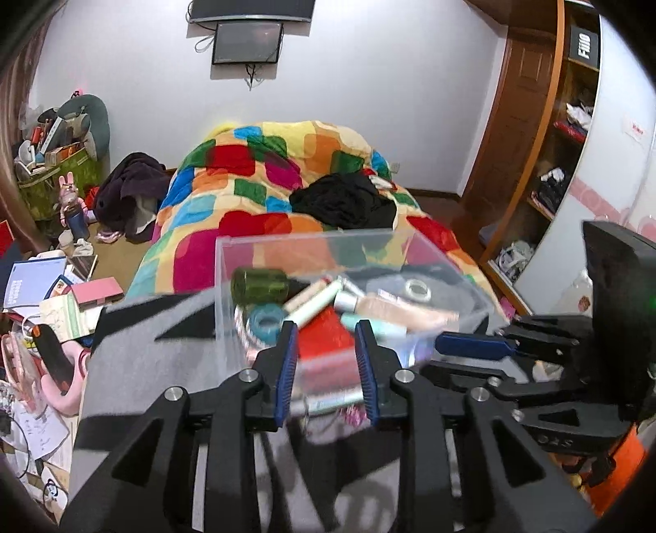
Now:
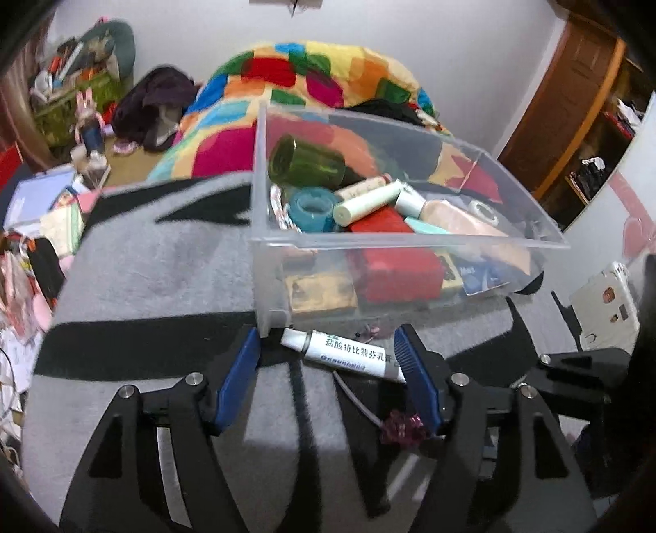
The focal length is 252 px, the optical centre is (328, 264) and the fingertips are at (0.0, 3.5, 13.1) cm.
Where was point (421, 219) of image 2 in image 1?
[356, 313]
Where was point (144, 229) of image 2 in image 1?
[147, 347]
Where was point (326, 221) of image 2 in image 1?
[277, 335]
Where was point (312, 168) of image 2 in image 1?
[263, 289]
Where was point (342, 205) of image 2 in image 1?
[289, 319]
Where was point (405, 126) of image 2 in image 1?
[340, 235]
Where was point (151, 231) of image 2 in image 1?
[153, 349]
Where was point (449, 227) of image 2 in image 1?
[381, 317]
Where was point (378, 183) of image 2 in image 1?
[319, 287]
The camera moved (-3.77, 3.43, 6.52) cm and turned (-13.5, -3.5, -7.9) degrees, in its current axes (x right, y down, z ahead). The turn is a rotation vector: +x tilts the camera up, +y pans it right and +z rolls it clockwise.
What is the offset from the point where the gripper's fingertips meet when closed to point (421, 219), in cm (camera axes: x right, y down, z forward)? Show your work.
In image 1: (356, 313)
Lens distortion: too large to triangulate
Depth by eye ≈ 21.0 cm
Right of the camera ≈ 8.2 cm
Down from the camera ≈ -4.0 cm
Offset = (right, down, depth) - fingertips = (8.2, -4.0, 21.0) - (0.0, 3.5, 13.1) = (8.2, -7.5, 7.9) cm
Between the fingers? no
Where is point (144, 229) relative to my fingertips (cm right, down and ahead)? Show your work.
In image 1: (147, 347)
Lens distortion: too large to triangulate
Depth by eye ≈ 15.0 cm
Right of the camera ≈ -13.7 cm
Down from the camera ≈ -2.6 cm
Offset = (right, down, depth) - fingertips = (-13.7, -2.6, 15.0) - (0.0, 3.5, 13.1) = (-13.7, -6.1, 1.9) cm
Between the fingers? no
